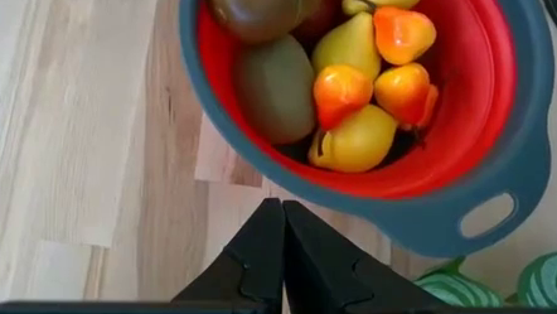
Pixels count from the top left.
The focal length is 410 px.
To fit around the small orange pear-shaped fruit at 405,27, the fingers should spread 3.2 centimeters.
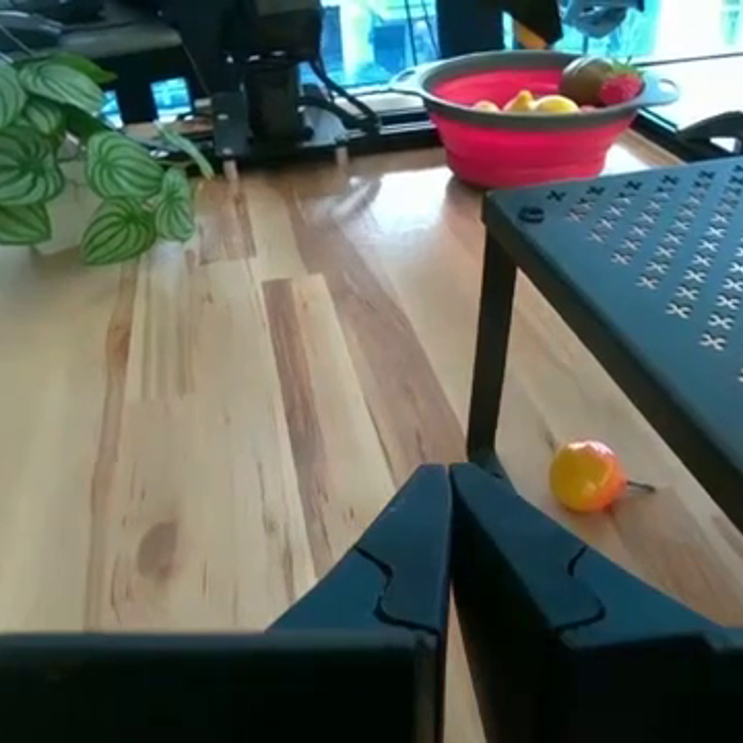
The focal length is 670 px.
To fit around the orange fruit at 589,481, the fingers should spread 3.2 centimeters.
